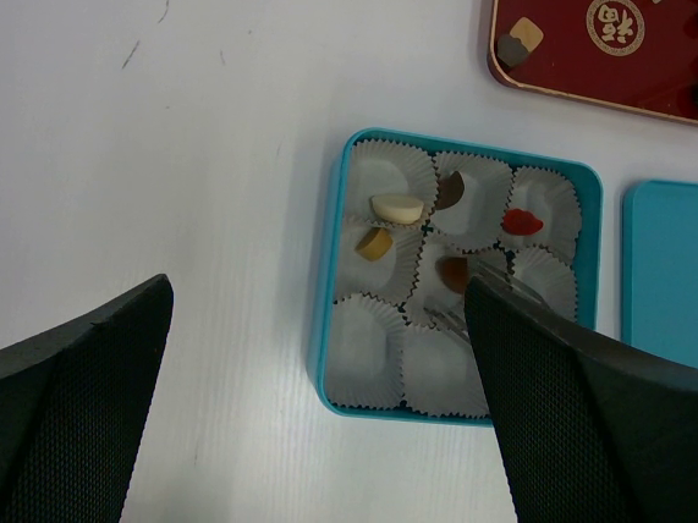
Suppose the vacant crinkled paper cup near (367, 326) is to be moved into the gold emblem's column of the photo. Is the needed shift toward the right?
yes

Imagine arms parked at each side of the frame. Which arm, left or right, would need to stretch less to reach the gold emblem?
right

Suppose the gripper picks items starting from the bottom of the frame and working up. Which of the vacant crinkled paper cup or the gold emblem does it pick first?
the vacant crinkled paper cup

If the image is split into two equal columns numbered 0 and 1 from the left, which holds the red tray near (649, 76), column 0 or column 1?
column 1

